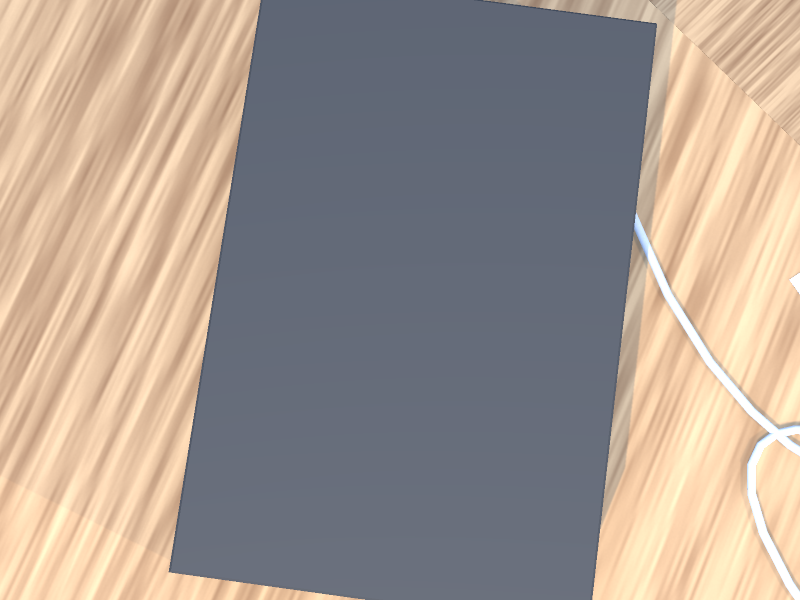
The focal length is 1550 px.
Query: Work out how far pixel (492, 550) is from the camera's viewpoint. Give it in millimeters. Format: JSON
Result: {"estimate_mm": 511}
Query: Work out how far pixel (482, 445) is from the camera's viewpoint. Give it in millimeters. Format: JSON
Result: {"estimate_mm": 517}
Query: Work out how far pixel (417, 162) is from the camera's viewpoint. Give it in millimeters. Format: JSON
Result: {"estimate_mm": 534}
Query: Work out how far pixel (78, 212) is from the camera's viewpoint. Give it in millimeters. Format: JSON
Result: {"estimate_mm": 609}
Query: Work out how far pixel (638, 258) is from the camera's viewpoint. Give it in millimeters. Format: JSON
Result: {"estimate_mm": 608}
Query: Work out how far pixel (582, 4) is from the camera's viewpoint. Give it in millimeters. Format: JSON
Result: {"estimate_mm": 627}
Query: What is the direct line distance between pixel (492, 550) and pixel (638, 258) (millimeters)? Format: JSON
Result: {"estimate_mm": 152}
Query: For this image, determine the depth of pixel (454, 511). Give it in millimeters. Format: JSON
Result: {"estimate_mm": 513}
